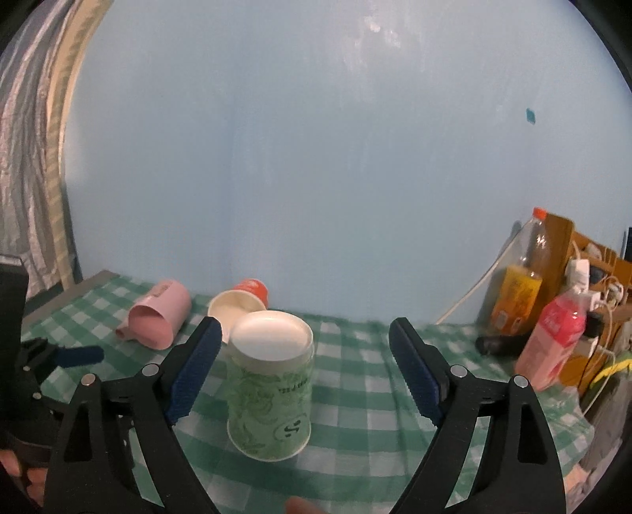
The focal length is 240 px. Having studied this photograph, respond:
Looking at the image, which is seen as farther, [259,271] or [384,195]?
[259,271]

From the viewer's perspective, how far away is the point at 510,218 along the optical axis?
0.355 m

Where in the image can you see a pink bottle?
(557,336)

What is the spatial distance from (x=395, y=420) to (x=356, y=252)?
0.266 meters

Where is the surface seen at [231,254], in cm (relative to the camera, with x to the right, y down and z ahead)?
(-13.4, -0.3, 41.9)

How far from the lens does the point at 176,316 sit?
0.967ft

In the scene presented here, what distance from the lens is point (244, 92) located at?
1.088ft

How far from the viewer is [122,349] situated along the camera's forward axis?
0.253 m

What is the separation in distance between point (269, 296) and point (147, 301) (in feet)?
0.724

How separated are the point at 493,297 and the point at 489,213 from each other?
18.4 cm

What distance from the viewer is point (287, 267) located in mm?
418

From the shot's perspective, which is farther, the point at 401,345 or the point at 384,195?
the point at 384,195

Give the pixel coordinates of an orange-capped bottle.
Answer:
(521, 285)

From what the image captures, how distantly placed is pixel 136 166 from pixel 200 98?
0.620 ft

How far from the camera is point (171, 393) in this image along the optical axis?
6.0 centimetres

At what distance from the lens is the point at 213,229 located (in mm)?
407

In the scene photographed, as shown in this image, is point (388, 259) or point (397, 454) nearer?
point (397, 454)

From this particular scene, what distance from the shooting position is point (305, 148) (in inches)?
14.04

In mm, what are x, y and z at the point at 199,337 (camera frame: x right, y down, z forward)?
(-45, 34, 91)

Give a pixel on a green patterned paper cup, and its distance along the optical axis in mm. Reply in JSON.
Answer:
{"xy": [273, 388], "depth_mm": 139}
